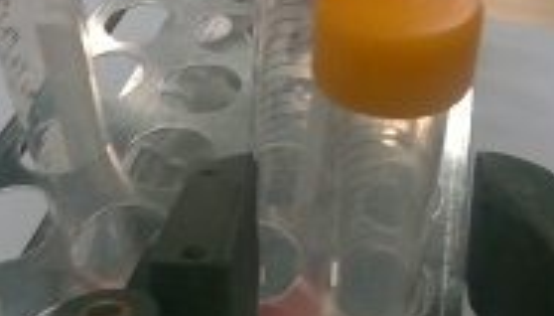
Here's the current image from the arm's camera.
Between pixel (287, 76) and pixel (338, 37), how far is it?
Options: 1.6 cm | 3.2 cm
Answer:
1.6 cm
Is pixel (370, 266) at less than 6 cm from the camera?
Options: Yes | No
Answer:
No
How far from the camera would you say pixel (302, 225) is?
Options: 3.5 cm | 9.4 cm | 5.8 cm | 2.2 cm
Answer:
9.4 cm
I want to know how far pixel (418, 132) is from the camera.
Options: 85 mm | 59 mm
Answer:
85 mm
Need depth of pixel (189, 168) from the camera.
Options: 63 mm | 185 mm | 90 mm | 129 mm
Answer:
129 mm
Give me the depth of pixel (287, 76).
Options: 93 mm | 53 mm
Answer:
93 mm
